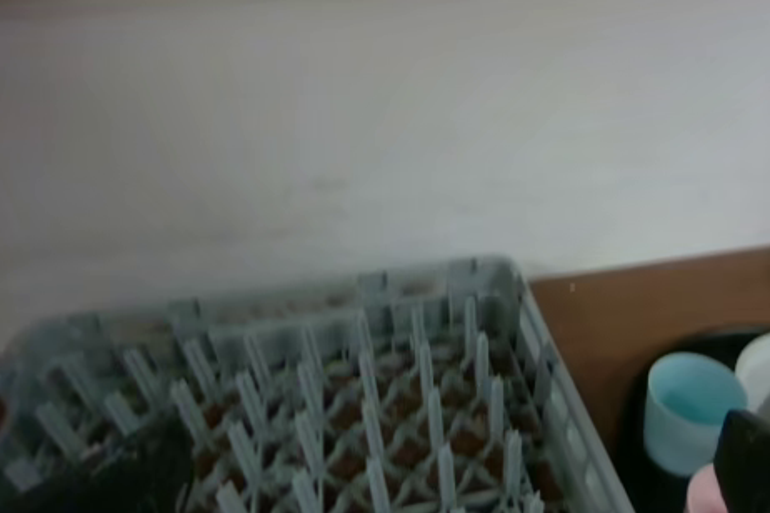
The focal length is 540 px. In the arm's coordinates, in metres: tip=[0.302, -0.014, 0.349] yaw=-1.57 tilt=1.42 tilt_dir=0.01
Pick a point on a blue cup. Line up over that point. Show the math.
Blue cup: pixel (695, 388)
Where the gripper would land: below the image
Gap right in the image ~ 0.197 m
Gap up in the image ~ 0.262 m
Image right, in the arm's axes = (cos(yaw), sin(yaw)) = (cos(-1.57), sin(-1.57)) = (0.001, -1.000)
Image up, in the arm's axes = (-sin(yaw), cos(yaw)) = (1.000, 0.001)
Move = gap right * image right + gap up * image up = 0.197 * (0.001, -1.000) + 0.262 * (1.000, 0.001) = (0.262, -0.197) m
Goal = tip + move = (0.302, -0.014) + (0.262, -0.197) = (0.564, -0.211) m
Distance to move = sqrt(0.262**2 + (-0.197)**2) = 0.328 m
Lined up already (within 0.02 m)? 0.328 >= 0.02, so no
